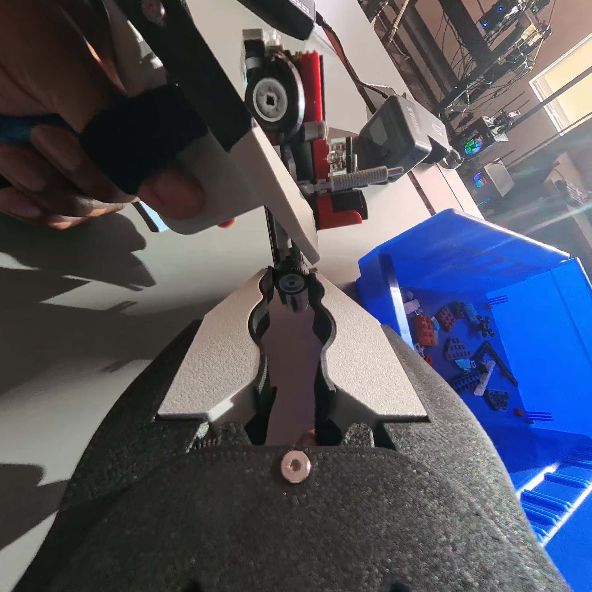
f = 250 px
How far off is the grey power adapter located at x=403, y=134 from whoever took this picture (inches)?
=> 10.9
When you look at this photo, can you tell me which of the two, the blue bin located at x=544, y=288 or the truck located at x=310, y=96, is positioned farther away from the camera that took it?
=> blue bin
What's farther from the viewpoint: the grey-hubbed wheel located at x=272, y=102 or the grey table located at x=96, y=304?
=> grey table
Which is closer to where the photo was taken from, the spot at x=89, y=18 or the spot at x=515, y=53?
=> spot at x=89, y=18
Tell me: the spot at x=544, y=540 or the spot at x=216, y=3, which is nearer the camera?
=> spot at x=544, y=540
